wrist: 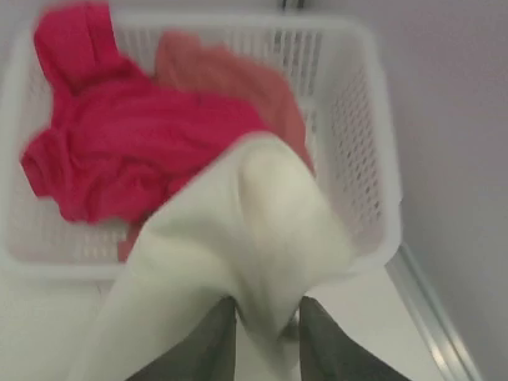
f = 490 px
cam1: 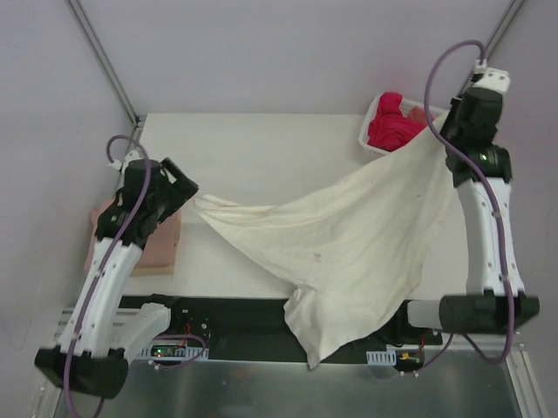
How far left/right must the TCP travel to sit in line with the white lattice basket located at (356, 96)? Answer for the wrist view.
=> Probably 9.0 cm right.
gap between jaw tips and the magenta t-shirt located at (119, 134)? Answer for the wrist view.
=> The fingertips are 33.8 cm from the magenta t-shirt located at (119, 134).
